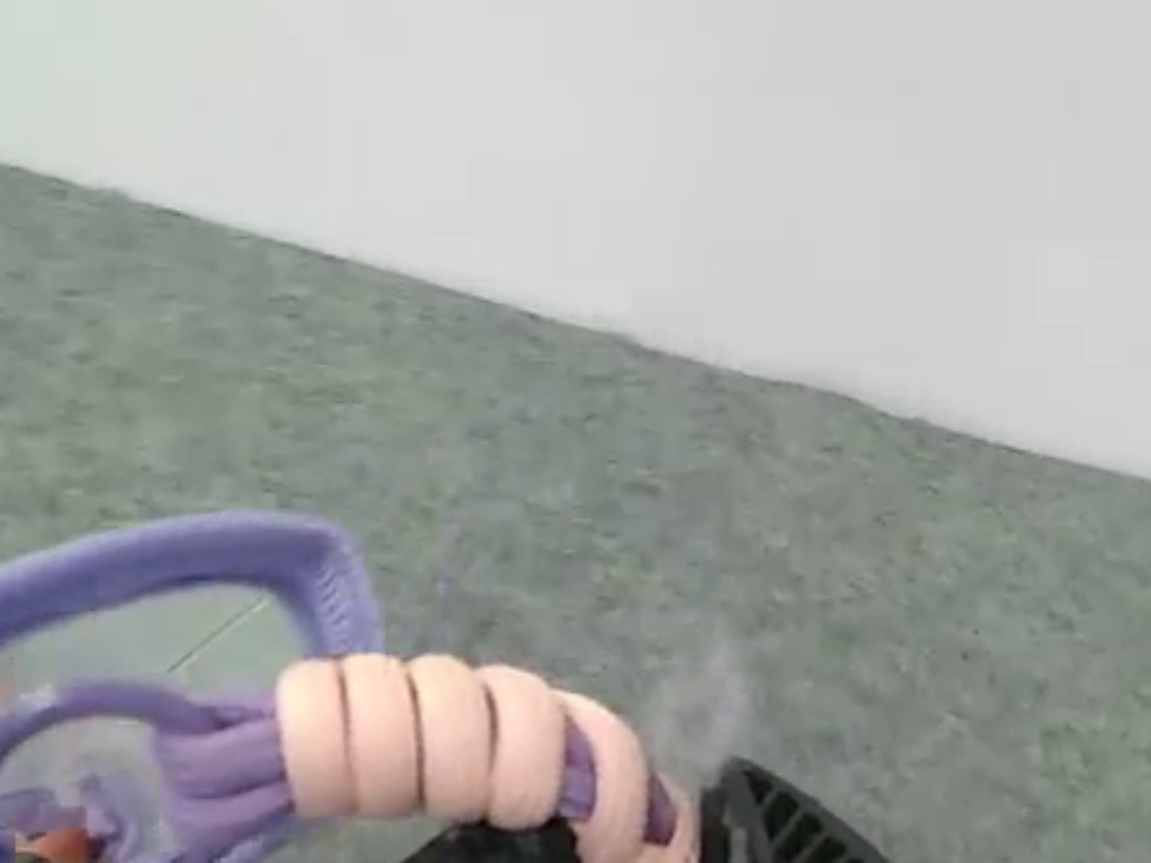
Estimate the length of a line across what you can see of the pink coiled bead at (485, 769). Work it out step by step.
Actual size ≈ 4.4 cm
Opposite edges: (276, 693), (698, 847)
Size in the image = sqrt((698 - 276)^2 + (847 - 693)^2) = 449 px
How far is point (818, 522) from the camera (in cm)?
45.9
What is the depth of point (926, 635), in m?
0.430
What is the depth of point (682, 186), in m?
0.464
